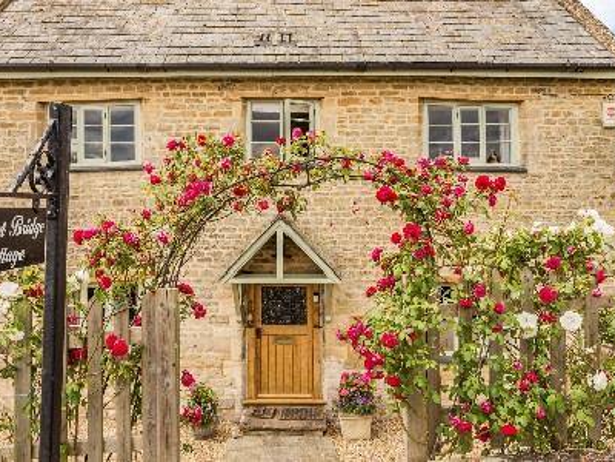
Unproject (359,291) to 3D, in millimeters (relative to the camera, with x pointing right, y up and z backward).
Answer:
(812, -964, -10097)

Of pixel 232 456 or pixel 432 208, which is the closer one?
pixel 432 208

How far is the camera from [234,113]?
392 inches

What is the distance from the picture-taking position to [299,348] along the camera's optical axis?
10.3m

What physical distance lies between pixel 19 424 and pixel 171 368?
1.09 m

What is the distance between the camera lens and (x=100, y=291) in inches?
169

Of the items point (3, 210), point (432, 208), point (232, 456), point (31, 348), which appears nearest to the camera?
point (3, 210)

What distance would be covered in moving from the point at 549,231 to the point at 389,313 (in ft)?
4.49

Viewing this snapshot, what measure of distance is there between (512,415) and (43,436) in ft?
10.5

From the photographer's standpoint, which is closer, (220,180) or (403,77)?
(220,180)

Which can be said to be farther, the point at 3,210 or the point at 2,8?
the point at 2,8

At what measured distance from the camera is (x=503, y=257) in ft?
15.9

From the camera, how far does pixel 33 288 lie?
432 cm

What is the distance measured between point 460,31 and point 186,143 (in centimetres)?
644

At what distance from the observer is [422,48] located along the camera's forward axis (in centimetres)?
1030

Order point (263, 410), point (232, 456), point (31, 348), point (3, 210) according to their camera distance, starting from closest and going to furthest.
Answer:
point (3, 210)
point (31, 348)
point (232, 456)
point (263, 410)

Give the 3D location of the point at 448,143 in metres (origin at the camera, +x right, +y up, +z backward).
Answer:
(2.29, 1.42, -10.46)

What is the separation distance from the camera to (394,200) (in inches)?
206

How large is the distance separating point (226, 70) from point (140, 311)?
19.4 feet

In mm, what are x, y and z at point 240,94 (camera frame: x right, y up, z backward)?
(-1057, 2142, -9949)

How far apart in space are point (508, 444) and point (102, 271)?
328cm

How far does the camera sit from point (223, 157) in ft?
19.4

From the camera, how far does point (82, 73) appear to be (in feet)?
31.8
